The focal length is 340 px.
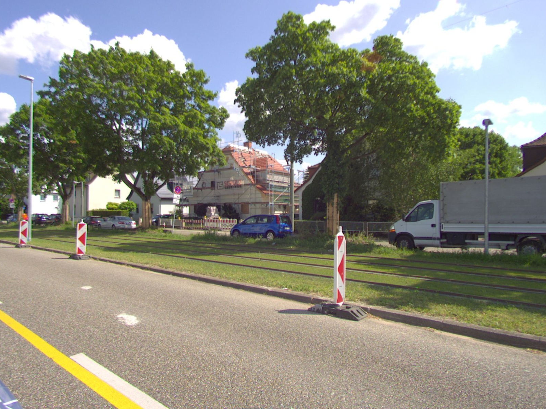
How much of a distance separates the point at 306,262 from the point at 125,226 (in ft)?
77.1

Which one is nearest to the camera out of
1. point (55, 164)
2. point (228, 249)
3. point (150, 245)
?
point (228, 249)

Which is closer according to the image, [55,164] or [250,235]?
[250,235]

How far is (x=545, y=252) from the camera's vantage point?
10.9 m

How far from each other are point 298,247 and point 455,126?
791 cm

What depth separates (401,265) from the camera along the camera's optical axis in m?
10.2

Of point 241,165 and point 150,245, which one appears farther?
point 241,165

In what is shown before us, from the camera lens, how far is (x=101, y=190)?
2375 inches

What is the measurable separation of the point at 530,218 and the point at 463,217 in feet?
6.36

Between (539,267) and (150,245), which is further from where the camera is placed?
(150,245)

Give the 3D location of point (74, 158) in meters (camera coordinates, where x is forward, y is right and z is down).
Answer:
(35.19, -21.18, -4.73)

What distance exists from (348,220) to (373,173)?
4.10 m

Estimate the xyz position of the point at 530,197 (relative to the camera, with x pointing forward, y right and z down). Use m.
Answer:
(12.07, 8.68, -0.23)

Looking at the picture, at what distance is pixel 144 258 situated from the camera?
1110 cm

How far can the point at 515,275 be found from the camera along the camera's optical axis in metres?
8.55

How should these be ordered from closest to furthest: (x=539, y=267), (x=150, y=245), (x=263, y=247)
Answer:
1. (x=539, y=267)
2. (x=263, y=247)
3. (x=150, y=245)

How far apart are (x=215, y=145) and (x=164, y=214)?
26.6 m

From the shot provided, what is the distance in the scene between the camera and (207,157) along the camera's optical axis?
27.6m

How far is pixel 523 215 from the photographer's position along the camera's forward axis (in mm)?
12109

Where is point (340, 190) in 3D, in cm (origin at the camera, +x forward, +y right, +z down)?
(1671, 325, -68)

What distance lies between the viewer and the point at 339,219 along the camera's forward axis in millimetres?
16816

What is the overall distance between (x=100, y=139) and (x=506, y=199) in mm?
24124

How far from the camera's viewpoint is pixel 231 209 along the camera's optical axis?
38.5m
